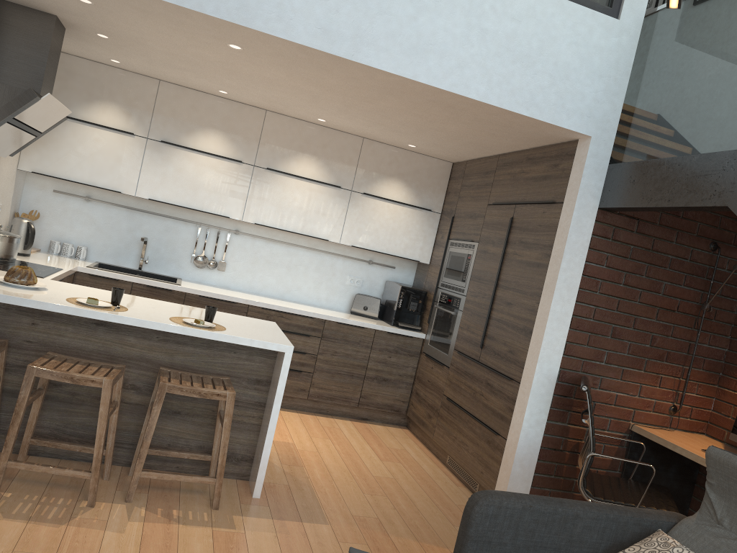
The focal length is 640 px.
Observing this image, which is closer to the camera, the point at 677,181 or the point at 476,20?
the point at 677,181

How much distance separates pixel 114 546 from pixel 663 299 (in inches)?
133

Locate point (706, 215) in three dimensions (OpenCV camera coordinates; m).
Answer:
(2.15, -0.39, 4.07)

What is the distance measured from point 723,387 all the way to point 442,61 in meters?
2.79

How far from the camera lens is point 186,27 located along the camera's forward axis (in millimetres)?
3454

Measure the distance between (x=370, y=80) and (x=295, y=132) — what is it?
5.99 feet

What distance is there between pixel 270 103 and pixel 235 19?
180 cm

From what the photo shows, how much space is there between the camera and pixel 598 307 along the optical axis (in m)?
3.93

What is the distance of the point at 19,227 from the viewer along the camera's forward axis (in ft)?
15.0

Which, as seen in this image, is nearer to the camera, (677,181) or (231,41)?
(677,181)

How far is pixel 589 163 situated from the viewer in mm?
3805

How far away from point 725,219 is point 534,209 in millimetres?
1202

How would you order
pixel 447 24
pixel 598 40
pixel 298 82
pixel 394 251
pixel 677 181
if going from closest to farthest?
pixel 677 181 → pixel 447 24 → pixel 598 40 → pixel 298 82 → pixel 394 251

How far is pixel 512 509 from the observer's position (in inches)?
93.8

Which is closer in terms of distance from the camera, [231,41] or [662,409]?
[231,41]

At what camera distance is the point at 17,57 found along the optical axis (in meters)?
3.80

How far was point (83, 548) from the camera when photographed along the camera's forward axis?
2.60 m

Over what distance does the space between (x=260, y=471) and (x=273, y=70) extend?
239cm

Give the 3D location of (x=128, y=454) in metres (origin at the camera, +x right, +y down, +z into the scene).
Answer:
(-1.31, 0.97, 3.47)

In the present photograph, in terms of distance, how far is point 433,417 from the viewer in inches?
200

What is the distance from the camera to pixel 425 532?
3.52 m

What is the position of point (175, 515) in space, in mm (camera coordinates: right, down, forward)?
(-923, 1143, 3049)

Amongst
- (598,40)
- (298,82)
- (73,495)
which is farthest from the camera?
(298,82)
